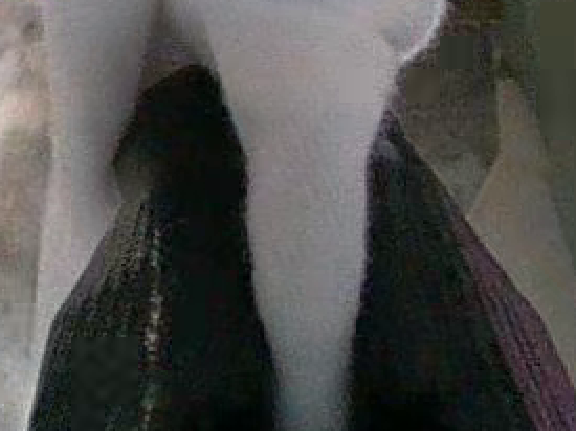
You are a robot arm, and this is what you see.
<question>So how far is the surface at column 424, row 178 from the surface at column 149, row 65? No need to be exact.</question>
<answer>3 cm</answer>
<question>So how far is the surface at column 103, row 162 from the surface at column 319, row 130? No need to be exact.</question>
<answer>3 cm</answer>
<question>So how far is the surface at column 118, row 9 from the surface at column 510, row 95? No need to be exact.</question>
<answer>87 cm</answer>
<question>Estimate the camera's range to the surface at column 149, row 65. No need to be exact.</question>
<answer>8 cm</answer>
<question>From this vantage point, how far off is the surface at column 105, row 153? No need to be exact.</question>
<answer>9 cm</answer>
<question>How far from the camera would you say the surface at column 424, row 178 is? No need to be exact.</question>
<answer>7 cm</answer>
